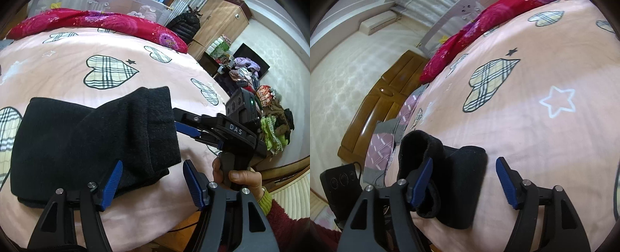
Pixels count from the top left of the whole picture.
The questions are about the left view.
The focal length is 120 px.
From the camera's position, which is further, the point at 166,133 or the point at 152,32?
the point at 152,32

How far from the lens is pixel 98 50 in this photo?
0.370 meters

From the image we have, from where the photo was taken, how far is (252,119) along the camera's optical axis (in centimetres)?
13.0

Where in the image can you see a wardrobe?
(218,25)

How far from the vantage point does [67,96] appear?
0.211 m

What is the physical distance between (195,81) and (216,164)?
0.537 metres

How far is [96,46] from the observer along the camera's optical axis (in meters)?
0.379

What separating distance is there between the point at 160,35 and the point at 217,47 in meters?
1.557

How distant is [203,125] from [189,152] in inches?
5.83

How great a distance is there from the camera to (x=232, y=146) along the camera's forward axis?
5.60 inches

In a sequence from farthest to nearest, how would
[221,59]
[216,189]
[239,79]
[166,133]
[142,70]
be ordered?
1. [221,59]
2. [239,79]
3. [142,70]
4. [166,133]
5. [216,189]

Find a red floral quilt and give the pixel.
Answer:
(96,21)

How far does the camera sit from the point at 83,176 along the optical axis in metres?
0.133

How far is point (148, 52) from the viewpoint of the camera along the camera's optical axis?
1.842 ft

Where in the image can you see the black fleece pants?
[87, 139]

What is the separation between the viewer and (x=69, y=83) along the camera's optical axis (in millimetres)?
231

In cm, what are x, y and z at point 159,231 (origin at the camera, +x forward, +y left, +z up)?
(15.4, -1.3, -17.8)

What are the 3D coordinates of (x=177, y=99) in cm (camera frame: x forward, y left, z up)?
(38.6, -8.4, 10.1)

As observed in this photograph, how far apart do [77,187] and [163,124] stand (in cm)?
14.6

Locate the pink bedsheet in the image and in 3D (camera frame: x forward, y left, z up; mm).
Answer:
(58, 77), at (223, 254, 141)

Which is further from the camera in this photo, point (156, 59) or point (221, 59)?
point (221, 59)
